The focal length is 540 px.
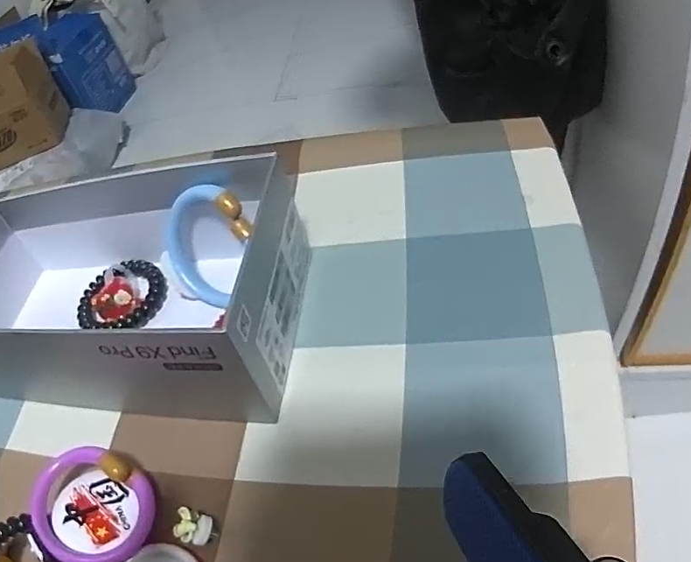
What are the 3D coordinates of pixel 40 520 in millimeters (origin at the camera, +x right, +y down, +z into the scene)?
(-116, 96, 172)

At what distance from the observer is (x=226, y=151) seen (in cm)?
35.2

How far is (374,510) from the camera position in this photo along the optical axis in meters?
0.180

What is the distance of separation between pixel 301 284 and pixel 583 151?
0.444 meters

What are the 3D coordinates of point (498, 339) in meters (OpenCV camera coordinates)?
(0.064, 0.023, 0.218)

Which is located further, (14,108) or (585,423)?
(14,108)

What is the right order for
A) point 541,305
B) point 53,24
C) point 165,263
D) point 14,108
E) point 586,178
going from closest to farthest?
point 541,305, point 165,263, point 586,178, point 14,108, point 53,24

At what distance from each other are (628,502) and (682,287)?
33.6 centimetres

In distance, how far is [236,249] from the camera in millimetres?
271

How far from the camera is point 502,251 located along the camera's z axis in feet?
0.813

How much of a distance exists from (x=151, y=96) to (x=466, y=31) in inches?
46.54

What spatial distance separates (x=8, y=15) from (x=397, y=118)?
1.134m

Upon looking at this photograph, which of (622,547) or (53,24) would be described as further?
(53,24)

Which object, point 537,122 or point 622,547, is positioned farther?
point 537,122

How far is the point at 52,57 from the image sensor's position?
1.092 m

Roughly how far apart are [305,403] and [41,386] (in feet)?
0.408

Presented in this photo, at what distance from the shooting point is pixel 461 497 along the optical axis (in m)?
0.101

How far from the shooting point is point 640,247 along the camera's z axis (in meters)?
0.403

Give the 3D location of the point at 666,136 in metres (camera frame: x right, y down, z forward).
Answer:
(0.234, -0.100, 0.324)

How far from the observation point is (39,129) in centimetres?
100.6

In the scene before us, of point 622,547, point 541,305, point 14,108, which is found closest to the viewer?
point 622,547

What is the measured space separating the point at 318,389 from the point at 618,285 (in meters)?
0.372

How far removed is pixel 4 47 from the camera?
1.072 metres
